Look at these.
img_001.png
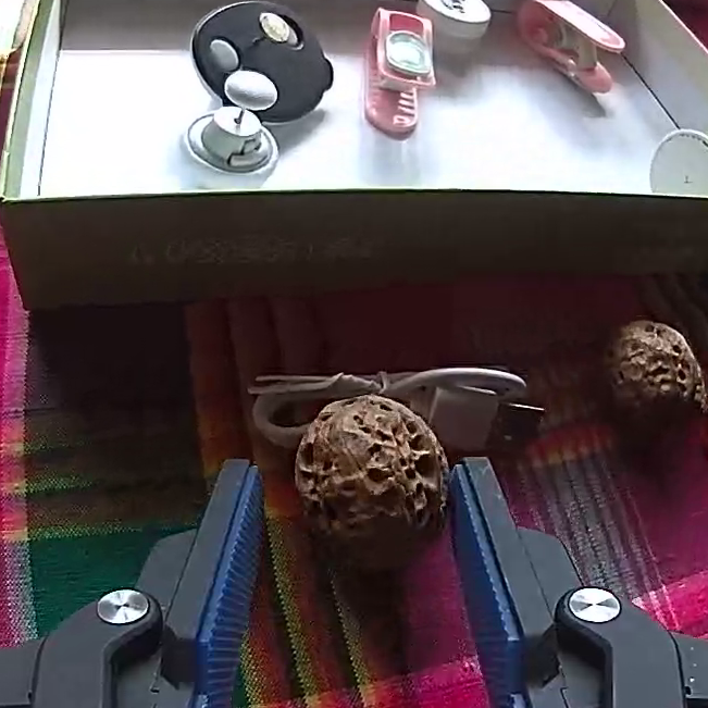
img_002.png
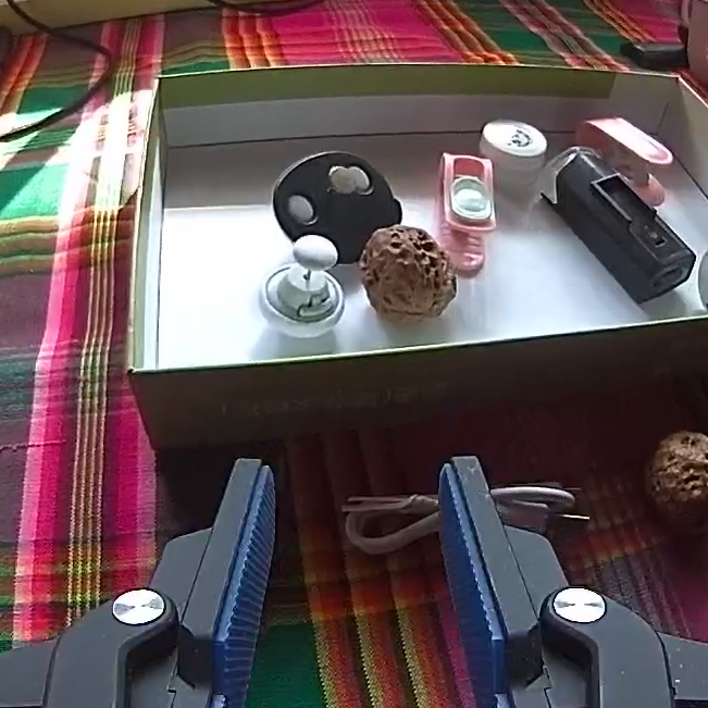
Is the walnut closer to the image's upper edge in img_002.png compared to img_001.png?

yes

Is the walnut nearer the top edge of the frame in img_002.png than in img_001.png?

yes

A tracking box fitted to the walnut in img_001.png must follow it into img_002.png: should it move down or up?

up

